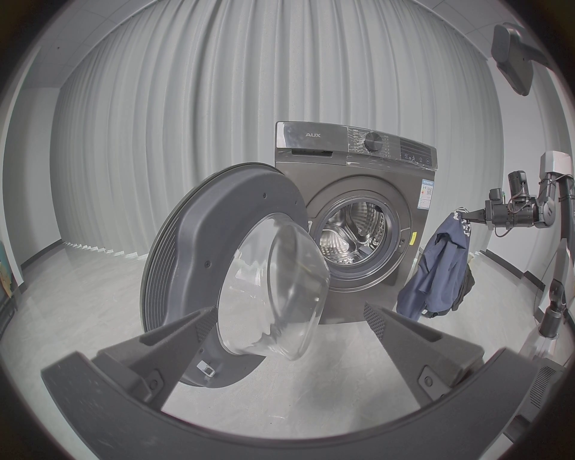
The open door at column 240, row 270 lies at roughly 7.9 inches from the camera.
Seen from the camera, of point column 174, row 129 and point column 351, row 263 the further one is point column 174, row 129.
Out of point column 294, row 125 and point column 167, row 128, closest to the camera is point column 294, row 125.
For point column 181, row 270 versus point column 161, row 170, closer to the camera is point column 181, row 270.
